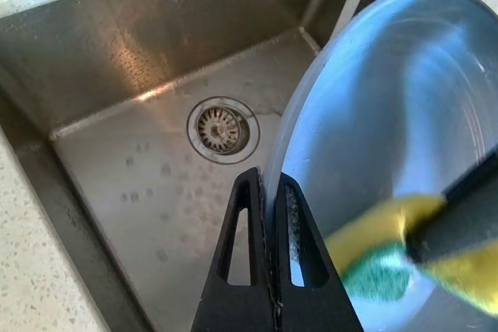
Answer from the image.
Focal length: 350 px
The sink drain at (223, 129) measures 11cm across.
